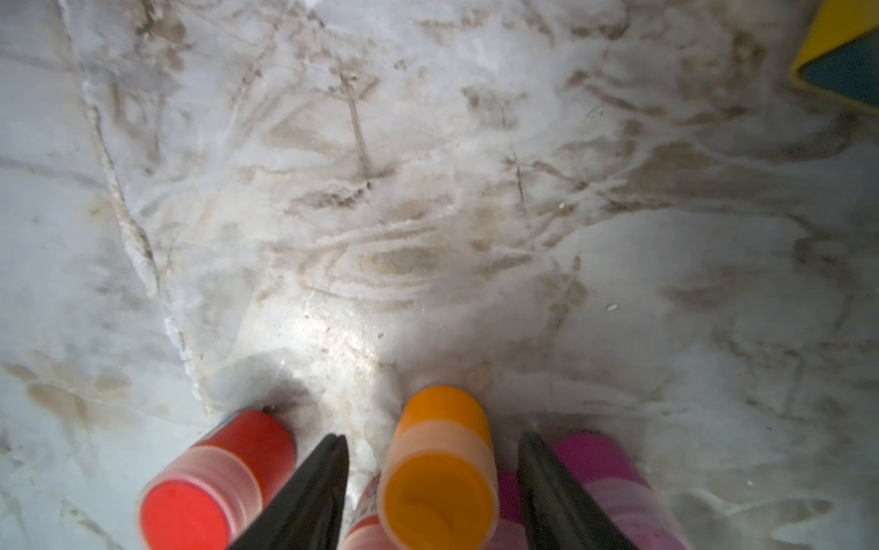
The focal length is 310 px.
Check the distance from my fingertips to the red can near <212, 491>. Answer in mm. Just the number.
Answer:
68
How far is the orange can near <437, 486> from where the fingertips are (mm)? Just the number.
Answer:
14
